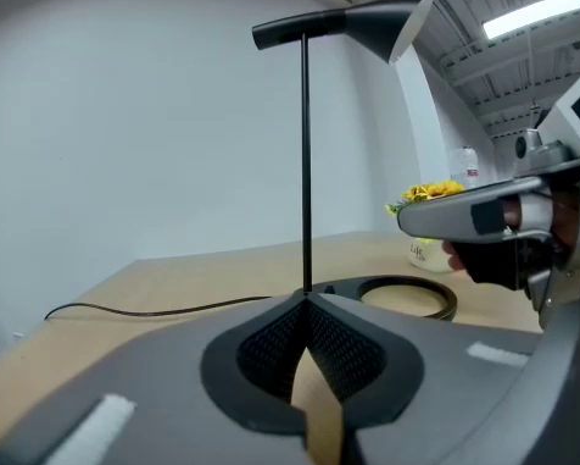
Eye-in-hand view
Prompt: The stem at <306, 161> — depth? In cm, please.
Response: Maybe 22.1 cm.

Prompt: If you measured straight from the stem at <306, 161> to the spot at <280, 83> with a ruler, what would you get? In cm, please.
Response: Approximately 81.4 cm.

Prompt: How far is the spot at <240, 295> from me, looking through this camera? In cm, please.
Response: The camera is 30.3 cm from the spot at <240, 295>.

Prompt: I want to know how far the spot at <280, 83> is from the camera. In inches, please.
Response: 28.5 in, roughly.

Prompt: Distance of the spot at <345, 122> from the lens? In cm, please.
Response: It's about 91.2 cm away.

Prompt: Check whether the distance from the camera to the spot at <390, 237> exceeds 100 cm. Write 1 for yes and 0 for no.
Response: 0

